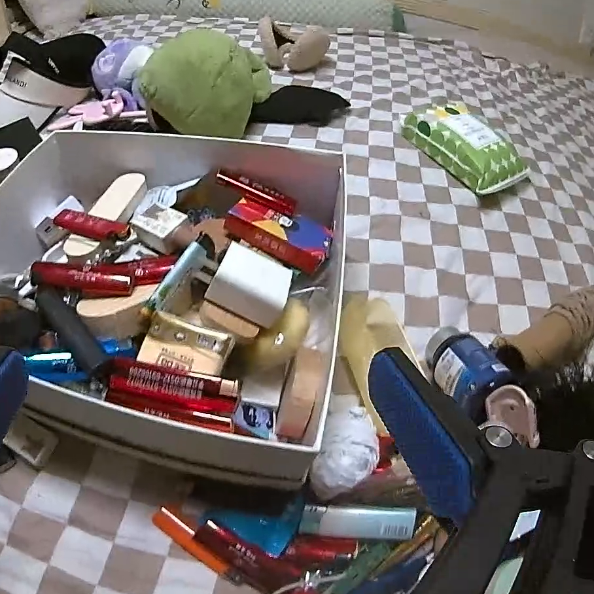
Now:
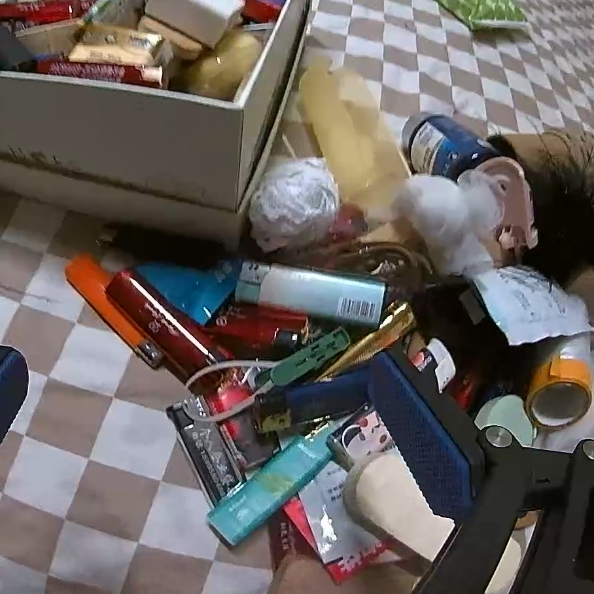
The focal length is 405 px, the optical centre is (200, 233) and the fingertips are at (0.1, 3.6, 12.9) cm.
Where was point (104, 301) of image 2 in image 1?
[191, 541]
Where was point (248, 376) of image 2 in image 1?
[313, 583]
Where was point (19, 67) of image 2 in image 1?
[98, 372]
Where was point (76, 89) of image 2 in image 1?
[173, 429]
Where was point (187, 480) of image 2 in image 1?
out of view
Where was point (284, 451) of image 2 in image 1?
out of view
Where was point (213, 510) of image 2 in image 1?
out of view
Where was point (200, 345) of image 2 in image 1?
[276, 571]
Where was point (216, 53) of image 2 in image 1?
[272, 333]
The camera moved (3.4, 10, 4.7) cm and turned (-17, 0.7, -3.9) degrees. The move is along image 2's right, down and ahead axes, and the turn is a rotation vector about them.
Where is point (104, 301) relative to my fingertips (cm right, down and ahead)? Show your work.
Match in image 1: (191, 541)
Lens distortion: too large to triangulate
Depth by eye: about 22.6 cm
Right of the camera: about -5.5 cm
Down from the camera: about 3.9 cm
Offset = (right, down, depth) - fingertips = (-5.5, 3.9, 22.6) - (0.1, 3.6, 12.9) = (-5.6, 0.3, 9.7) cm
Between the fingers? no
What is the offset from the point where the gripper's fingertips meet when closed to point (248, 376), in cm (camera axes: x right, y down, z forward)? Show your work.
Match in image 1: (313, 583)
Lens distortion: too large to triangulate
Depth by eye: about 20.2 cm
Right of the camera: about 2.6 cm
Down from the camera: about 7.5 cm
Offset = (right, down, depth) - fingertips = (2.6, 7.5, 20.2) - (0.1, 3.6, 12.9) = (2.5, 3.9, 7.3) cm
Between the fingers? no
